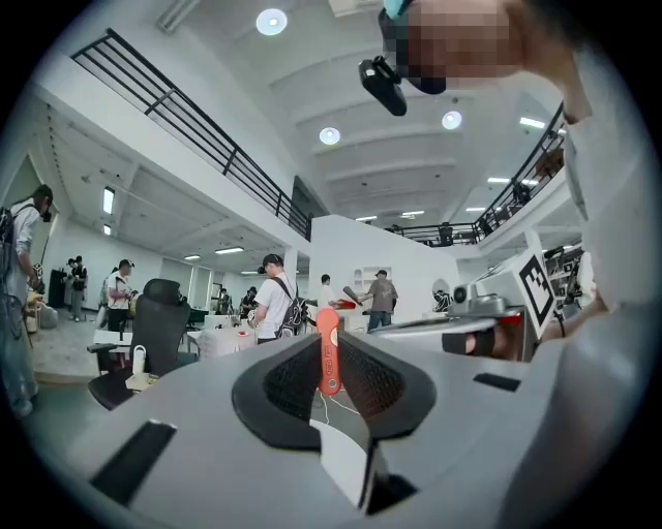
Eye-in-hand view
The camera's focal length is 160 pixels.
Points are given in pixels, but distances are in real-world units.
| d(the spot at 420,178, the spot at 369,144) | 2.48 meters. |
| distance from the spot at 318,149 to the spot at 243,343 | 5.27 meters. |
| depth of the spot at 251,231 | 3.13 meters. |
